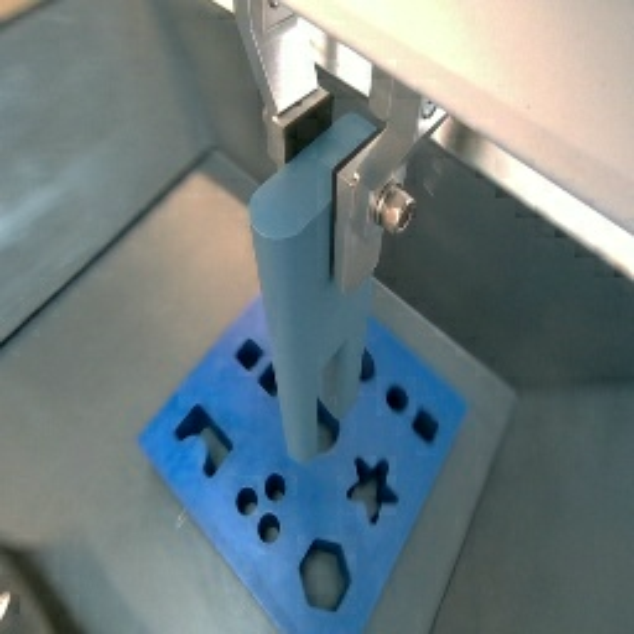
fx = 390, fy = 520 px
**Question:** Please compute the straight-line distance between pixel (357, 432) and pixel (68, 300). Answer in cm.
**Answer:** 36.8

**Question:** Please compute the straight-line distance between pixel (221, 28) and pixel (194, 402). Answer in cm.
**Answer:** 35.9

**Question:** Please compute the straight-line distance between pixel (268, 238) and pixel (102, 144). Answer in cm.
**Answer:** 46.8

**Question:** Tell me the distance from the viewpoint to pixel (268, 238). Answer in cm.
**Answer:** 12.7

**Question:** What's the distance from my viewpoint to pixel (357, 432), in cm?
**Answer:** 36.8

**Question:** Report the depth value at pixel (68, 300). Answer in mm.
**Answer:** 467

